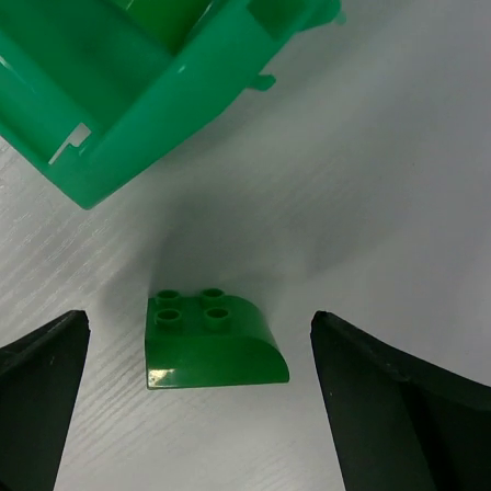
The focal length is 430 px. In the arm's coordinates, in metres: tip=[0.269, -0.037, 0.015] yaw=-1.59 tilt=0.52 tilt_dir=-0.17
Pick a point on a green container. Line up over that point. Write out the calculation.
Green container: pixel (93, 87)
Spot straight below the gripper: (198, 321)
Gap right in the picture ~ -0.024 m
Gap up in the picture ~ 0.075 m
Picture right, in the arm's axes = (cos(yaw), sin(yaw)) = (cos(-1.59), sin(-1.59)) = (-0.019, -1.000)
Picture up, in the arm's axes = (-sin(yaw), cos(yaw)) = (1.000, -0.019)
Move = gap right * picture right + gap up * picture up = -0.024 * (-0.019, -1.000) + 0.075 * (1.000, -0.019) = (0.075, 0.023) m
Target = tip + move = (0.269, -0.037) + (0.075, 0.023) = (0.344, -0.014) m
Distance to move = sqrt(0.075**2 + 0.023**2) = 0.078 m
Already lined up (within 0.02 m)? 0.078 >= 0.02, so no
